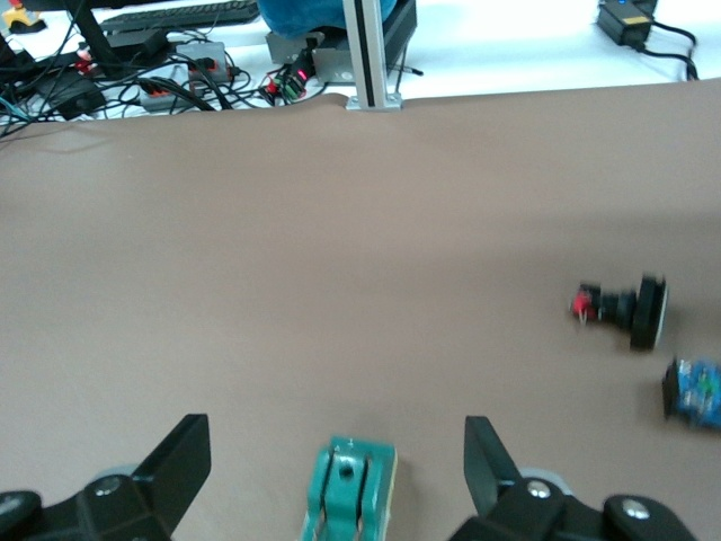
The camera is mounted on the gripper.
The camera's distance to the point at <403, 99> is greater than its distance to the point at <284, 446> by 32.5 centimeters.
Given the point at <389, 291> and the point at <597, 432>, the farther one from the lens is the point at <389, 291>.
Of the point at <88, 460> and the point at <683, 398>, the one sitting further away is the point at <88, 460>.
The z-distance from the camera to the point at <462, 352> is 35.2 centimeters.
